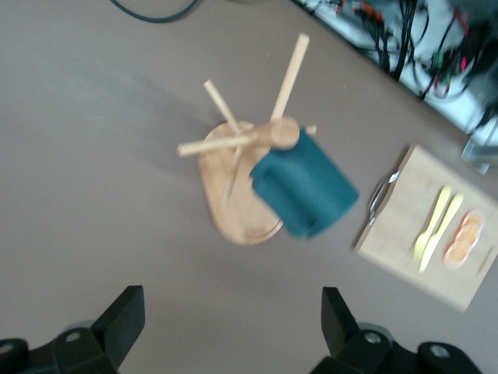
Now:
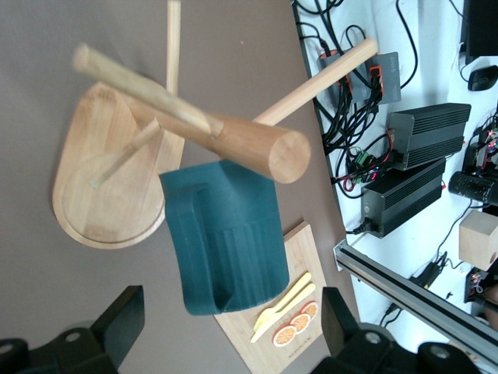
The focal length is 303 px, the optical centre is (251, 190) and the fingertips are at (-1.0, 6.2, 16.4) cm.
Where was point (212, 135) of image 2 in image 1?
[254, 141]
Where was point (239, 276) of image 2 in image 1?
[317, 205]
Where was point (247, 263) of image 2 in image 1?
[319, 196]
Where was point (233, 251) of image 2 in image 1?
[306, 193]
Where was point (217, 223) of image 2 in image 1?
[288, 183]
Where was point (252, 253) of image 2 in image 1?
[318, 189]
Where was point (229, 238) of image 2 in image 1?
[300, 187]
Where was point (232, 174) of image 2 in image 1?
[280, 153]
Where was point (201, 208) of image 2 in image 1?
[275, 180]
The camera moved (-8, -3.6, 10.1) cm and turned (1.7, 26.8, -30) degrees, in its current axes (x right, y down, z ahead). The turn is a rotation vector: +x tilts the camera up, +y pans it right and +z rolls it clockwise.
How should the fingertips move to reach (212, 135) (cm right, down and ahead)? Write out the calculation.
Match in image 1: (254, 141)
Lens distortion: small
Corrected for the turn = (254, 141) rotated by (-1.7, -26.8, 30) degrees = (135, 116)
Shift in x = 135 − 212 = -77 px
Pixels from centre = 135 − 251 = -116 px
Depth = (focal length × move right − pixels from centre × move ahead) ÷ shift = (303 × (-8) − (-116) × 10.1) ÷ (-77) = (-2424 − (-1171.6)) ÷ (-77) = -1252.4 ÷ (-77) = 16.3 cm
Right of the camera = (x − centre x) × depth ÷ focal length = (212 − 251) × 16.3 ÷ 303 = -2.1 cm
Down from the camera = (y − centre y) × depth ÷ focal length = (135 − 190) × 16.3 ÷ 303 = -3.0 cm
Offset = (right, down, depth) − fingertips = (-2.1, -3.0, 16.3) − (-1.0, 6.2, 16.4) = (-1.1, -9.2, -0.1) cm
Would the fingertips close on that exact spot? no
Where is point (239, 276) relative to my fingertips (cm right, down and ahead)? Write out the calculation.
Match in image 1: (317, 205)
Lens distortion: small
Corrected for the turn = (317, 205) rotated by (-1.7, -26.8, 30) degrees = (160, 208)
Shift in x = 160 − 239 = -79 px
Pixels from centre = 160 − 251 = -91 px
Depth = (focal length × move right − pixels from centre × move ahead) ÷ shift = (303 × (-8) − (-91) × 10.1) ÷ (-79) = (-2424 − (-919.1)) ÷ (-79) = -1504.9 ÷ (-79) = 19.0 cm
Right of the camera = (x − centre x) × depth ÷ focal length = (239 − 251) × 19.0 ÷ 303 = -0.8 cm
Down from the camera = (y − centre y) × depth ÷ focal length = (276 − 190) × 19.0 ÷ 303 = 5.4 cm
Offset = (right, down, depth) − fingertips = (-0.8, 5.4, 19.0) − (-1.0, 6.2, 16.4) = (0.2, -0.8, 2.6) cm
Would the fingertips close on that exact spot? no
